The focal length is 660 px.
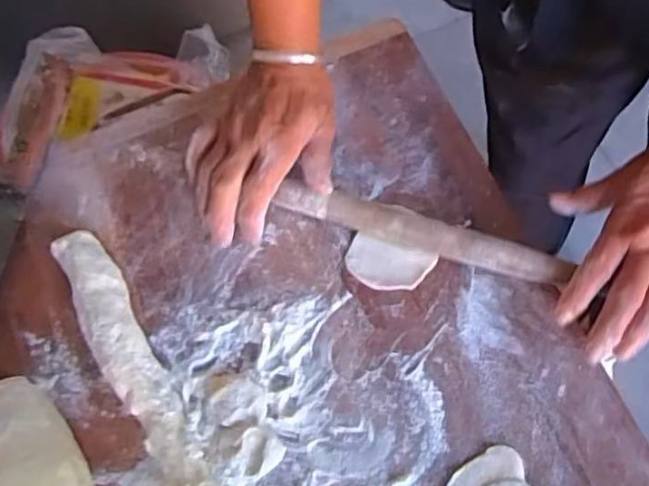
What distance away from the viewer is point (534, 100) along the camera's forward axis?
2.010 ft

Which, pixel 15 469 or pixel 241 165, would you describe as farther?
pixel 241 165

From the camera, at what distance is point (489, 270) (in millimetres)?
479

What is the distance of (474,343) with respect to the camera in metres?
0.463

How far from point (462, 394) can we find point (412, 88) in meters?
0.257

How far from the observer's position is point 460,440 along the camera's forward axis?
0.437 m

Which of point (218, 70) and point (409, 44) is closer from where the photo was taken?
point (409, 44)

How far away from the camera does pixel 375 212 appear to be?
48.9 centimetres

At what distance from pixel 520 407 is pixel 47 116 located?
42.7 centimetres

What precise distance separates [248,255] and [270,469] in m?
0.160

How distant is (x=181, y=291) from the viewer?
20.11 inches

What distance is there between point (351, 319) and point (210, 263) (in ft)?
0.381

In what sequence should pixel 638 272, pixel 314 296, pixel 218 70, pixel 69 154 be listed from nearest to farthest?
pixel 638 272 < pixel 314 296 < pixel 69 154 < pixel 218 70

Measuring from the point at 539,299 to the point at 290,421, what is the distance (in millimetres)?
200

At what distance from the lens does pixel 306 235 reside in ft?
1.686

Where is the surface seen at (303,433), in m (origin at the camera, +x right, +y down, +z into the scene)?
(-0.013, 0.132, 0.454)

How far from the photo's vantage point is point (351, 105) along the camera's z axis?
0.557m

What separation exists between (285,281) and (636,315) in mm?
251

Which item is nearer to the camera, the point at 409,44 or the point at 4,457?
the point at 4,457

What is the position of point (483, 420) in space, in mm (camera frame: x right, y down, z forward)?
(110, 123, 440)

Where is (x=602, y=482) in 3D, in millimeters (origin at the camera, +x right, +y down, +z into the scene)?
(185, 160, 412)

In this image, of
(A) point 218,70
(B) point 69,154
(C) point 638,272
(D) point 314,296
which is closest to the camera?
(C) point 638,272

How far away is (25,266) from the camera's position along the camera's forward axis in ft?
1.737
